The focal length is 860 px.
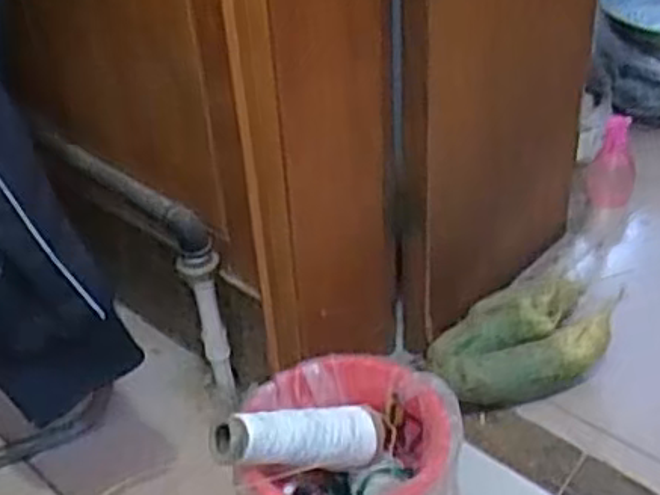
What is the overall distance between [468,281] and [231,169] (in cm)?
42.3

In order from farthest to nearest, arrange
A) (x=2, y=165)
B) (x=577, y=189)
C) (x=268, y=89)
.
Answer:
(x=577, y=189), (x=268, y=89), (x=2, y=165)

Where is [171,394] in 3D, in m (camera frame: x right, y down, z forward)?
(-0.222, 0.206, 1.192)

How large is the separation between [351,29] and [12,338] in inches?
18.49

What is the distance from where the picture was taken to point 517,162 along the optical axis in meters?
1.254

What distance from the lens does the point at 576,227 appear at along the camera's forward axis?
149.6 cm

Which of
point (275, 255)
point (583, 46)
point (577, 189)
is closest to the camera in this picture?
point (275, 255)

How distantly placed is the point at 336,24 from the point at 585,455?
0.624 meters

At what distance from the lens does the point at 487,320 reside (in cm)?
119.7

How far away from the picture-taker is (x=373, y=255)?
107.2cm

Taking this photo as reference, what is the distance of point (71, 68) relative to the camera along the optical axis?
118.3cm

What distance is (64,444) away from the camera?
114.3 cm

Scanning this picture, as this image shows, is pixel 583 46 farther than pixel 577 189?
No

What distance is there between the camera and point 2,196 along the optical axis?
768mm

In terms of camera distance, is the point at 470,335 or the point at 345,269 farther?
the point at 470,335

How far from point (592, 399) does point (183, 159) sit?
61.8 cm

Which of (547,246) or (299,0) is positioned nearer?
(299,0)

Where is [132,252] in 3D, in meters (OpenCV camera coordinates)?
(-0.289, 0.008, 1.244)

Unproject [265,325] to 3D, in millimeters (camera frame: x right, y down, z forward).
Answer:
(-83, 99, 1092)

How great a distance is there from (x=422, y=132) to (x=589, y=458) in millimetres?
462

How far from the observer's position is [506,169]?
122.7 cm

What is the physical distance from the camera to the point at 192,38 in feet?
3.050

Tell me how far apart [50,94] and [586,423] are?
2.920 feet
